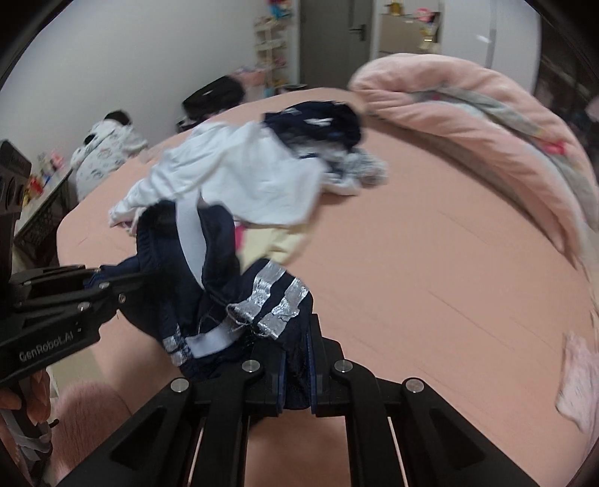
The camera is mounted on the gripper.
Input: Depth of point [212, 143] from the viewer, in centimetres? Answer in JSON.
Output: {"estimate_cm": 28.1}
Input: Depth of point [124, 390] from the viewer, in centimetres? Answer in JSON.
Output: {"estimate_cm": 17.7}
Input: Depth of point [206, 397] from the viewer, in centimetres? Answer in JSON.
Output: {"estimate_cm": 6.6}
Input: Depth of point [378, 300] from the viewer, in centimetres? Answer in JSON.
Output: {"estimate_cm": 26.0}
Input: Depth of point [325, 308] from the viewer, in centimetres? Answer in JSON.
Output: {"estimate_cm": 25.4}
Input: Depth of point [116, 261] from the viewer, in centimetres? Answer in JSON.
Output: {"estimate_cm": 28.8}
